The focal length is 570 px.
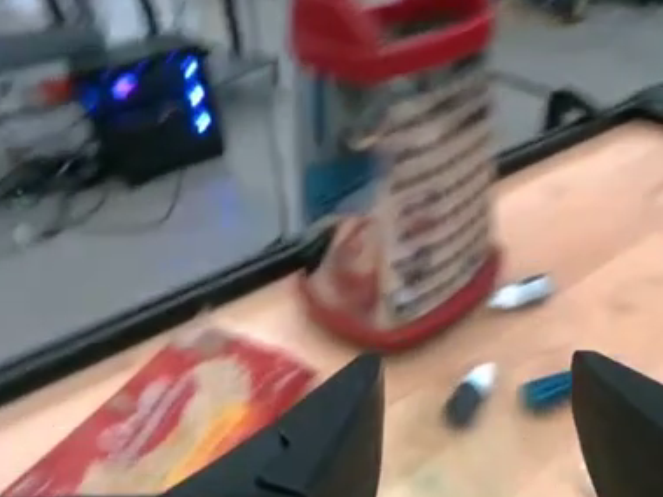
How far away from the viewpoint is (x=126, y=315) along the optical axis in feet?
1.43

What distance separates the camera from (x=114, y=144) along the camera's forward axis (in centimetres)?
241.1

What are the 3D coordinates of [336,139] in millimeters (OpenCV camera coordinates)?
(4, -63, 336)

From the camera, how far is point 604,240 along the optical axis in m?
0.47

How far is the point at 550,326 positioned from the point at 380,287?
0.453 ft

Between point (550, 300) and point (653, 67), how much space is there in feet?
11.35

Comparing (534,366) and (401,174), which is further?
(534,366)

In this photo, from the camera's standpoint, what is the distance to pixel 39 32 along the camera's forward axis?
240.5 cm

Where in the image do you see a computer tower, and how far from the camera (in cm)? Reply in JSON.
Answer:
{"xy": [146, 107], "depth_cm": 242.4}

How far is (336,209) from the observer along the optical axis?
36.2 cm

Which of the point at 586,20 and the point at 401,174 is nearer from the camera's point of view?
the point at 401,174

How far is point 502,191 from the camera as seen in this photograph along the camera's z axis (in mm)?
556

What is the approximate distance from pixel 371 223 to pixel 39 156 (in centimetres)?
264.2

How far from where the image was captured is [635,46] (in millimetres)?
3480

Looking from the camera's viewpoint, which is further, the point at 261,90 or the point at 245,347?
the point at 261,90

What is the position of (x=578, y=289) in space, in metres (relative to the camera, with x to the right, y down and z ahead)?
(0.196, 0.032, 0.426)

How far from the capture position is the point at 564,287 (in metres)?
0.43

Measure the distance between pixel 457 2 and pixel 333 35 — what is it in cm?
9.7
